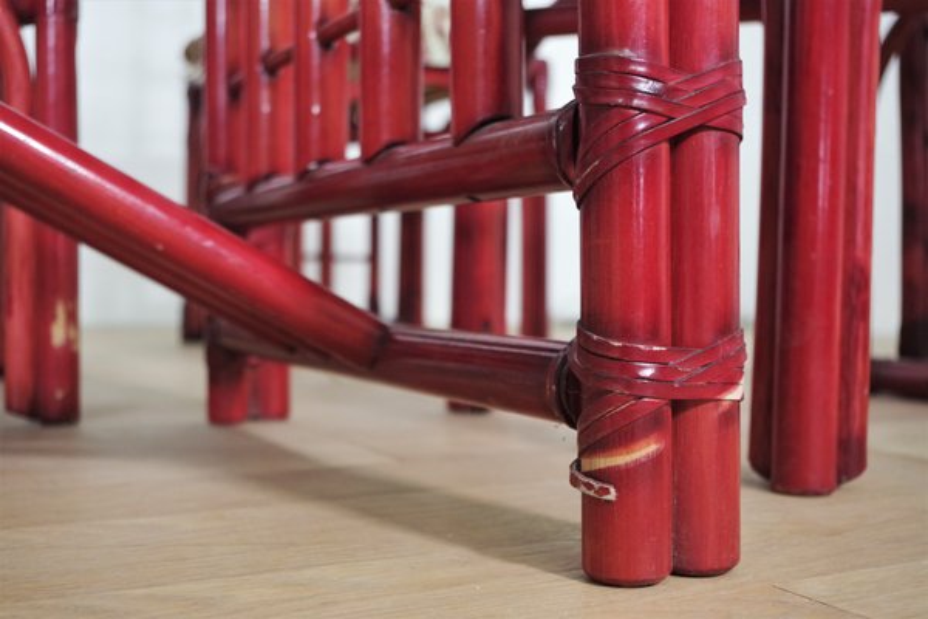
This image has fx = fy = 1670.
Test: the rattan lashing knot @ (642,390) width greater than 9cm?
No
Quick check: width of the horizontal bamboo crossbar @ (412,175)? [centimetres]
2.8
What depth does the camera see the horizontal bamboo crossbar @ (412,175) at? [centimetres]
76.2
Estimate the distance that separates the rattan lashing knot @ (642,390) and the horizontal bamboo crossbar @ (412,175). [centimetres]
19.6
